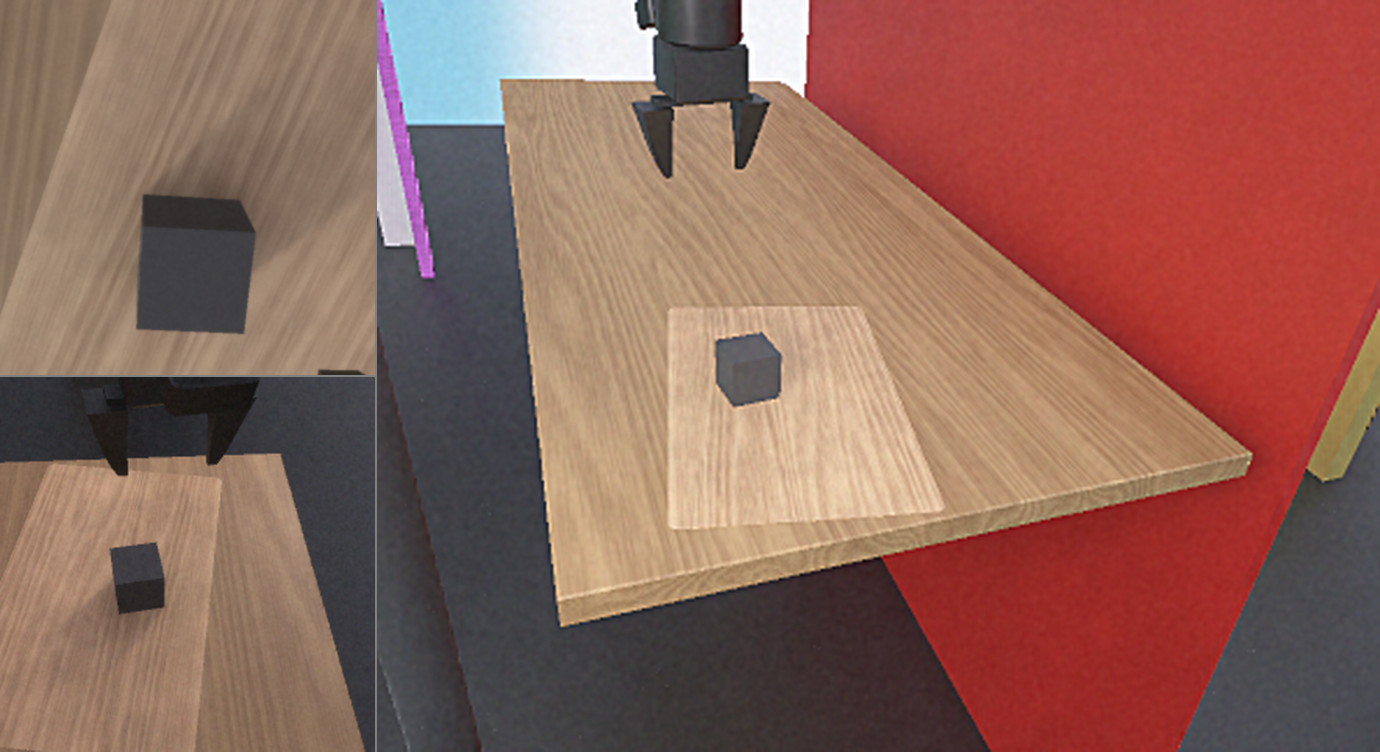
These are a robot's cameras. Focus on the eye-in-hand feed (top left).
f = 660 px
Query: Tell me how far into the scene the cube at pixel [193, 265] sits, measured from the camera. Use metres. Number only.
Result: 0.291
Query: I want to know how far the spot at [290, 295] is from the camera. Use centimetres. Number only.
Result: 35.3
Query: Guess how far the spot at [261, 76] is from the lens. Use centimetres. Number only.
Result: 32.0
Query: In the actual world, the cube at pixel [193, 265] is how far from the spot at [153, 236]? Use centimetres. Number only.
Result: 2.2
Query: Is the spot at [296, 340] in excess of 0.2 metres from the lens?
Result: Yep
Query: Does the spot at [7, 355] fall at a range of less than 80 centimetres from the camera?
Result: Yep
